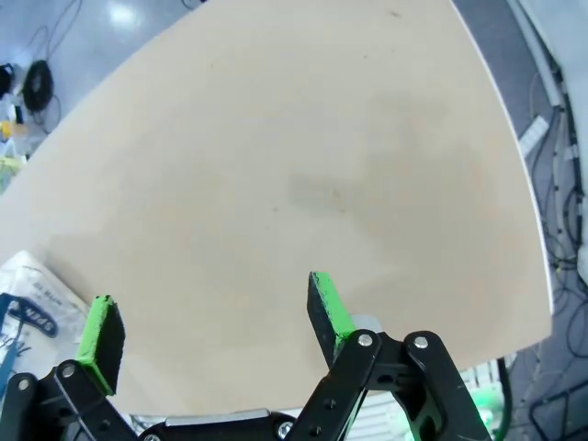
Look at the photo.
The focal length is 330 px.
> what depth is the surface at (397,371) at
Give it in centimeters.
Approximately 9.2 centimetres.
